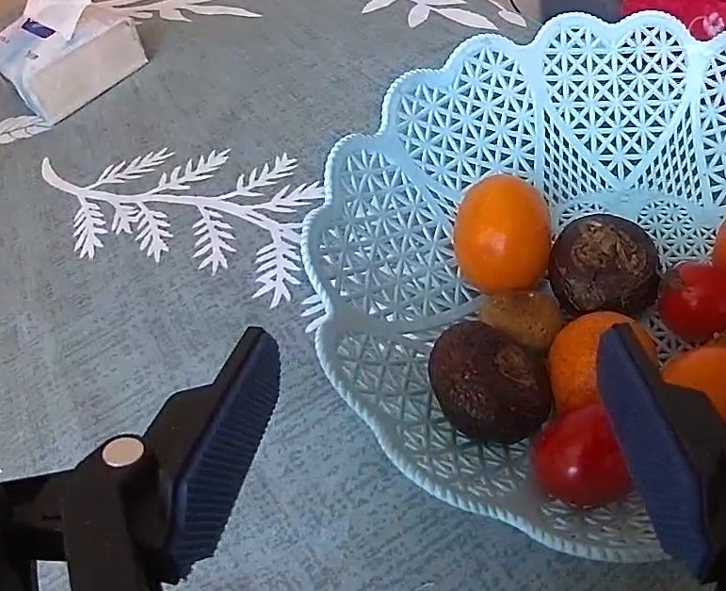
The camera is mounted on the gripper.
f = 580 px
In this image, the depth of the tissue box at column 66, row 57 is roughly 32.8 cm.
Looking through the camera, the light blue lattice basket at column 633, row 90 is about 22.2 cm away.
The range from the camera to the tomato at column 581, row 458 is 13.1 cm.
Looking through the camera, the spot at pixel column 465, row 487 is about 13.0 cm away.
